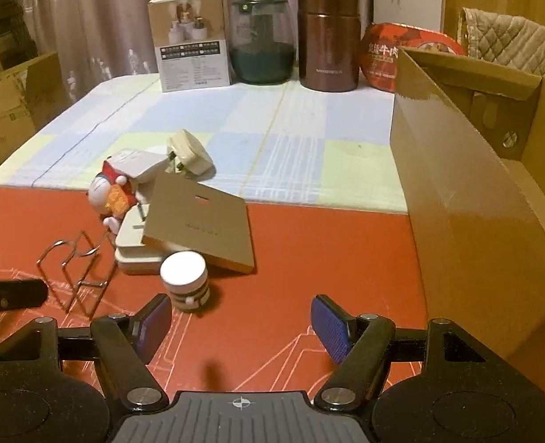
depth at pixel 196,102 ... 0.527 meters
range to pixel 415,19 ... 0.687 meters
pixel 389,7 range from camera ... 0.908 meters
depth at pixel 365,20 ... 1.196 meters
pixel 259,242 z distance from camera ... 0.279 meters
